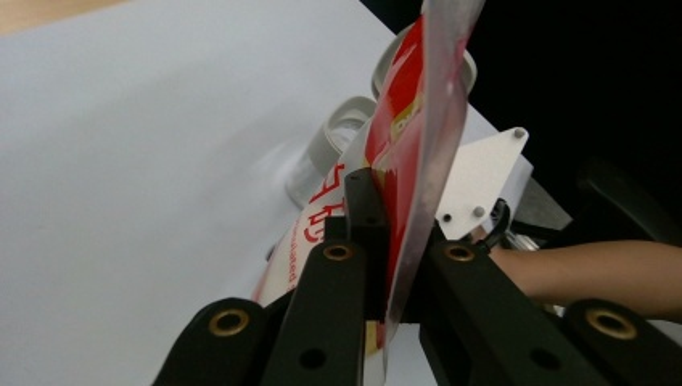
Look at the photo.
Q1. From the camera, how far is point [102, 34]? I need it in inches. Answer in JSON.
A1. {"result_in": 13.2}

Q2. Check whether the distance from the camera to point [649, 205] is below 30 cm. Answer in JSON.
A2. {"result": false}

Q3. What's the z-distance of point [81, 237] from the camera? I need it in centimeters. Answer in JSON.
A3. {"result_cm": 25.8}

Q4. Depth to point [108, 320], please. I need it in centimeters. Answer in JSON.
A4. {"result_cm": 24.3}

